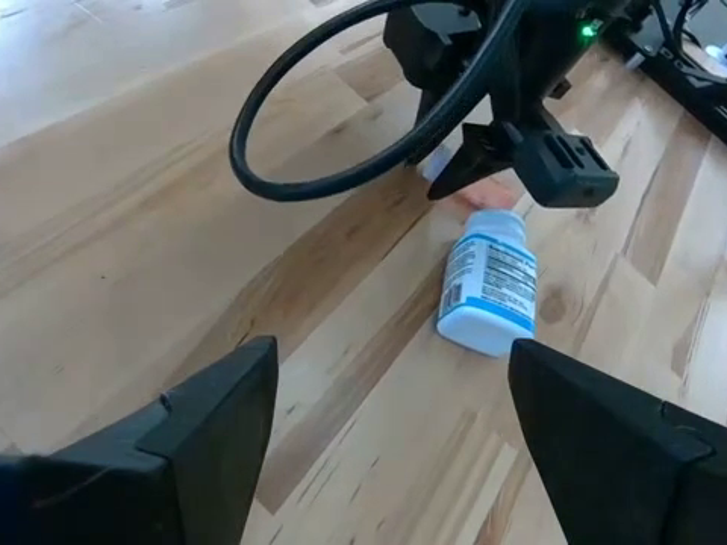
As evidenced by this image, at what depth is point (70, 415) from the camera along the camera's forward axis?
0.655ft

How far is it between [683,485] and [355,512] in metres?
0.193

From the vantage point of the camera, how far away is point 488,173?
290mm

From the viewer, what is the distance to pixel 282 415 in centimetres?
23.4

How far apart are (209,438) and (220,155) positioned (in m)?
0.251

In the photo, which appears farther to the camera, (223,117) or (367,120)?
(367,120)

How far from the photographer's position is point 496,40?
0.204 metres

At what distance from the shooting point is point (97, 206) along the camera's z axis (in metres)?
0.246

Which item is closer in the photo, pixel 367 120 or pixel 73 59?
pixel 73 59

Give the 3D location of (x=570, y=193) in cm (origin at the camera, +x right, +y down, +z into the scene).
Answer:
(10.4, -4.0, 24.6)

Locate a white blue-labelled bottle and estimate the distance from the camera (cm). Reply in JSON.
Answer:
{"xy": [491, 283], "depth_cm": 27.6}

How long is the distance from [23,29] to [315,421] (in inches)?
10.87

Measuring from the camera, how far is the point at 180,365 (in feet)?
0.743

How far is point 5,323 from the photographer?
0.676ft

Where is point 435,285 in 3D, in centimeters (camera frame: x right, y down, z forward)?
(4.5, 0.8, 30.9)

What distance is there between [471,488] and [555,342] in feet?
0.393

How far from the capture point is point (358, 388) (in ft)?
0.841

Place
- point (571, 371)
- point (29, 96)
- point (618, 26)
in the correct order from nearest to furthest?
point (571, 371) < point (29, 96) < point (618, 26)
